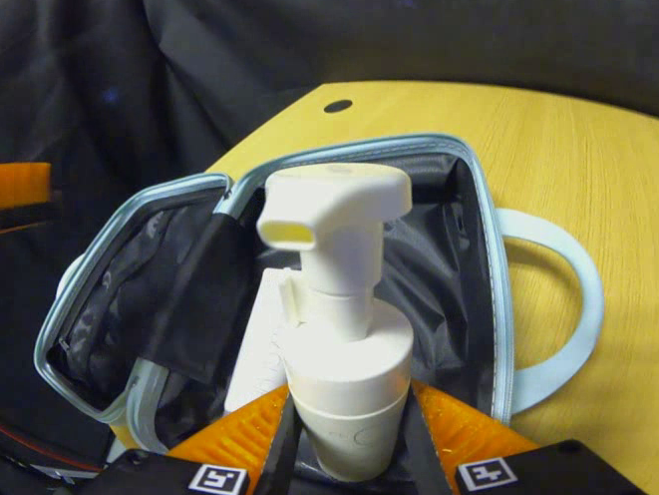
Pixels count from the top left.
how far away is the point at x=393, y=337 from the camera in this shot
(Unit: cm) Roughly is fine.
Looks like 10 centimeters.
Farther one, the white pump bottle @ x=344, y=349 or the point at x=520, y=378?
Looks like the point at x=520, y=378.
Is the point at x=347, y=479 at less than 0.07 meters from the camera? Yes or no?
No
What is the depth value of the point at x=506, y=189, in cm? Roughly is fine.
Around 31 centimeters.
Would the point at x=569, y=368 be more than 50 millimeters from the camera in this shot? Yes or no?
Yes
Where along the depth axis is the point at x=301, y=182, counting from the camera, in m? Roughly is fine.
It's 0.08 meters away.
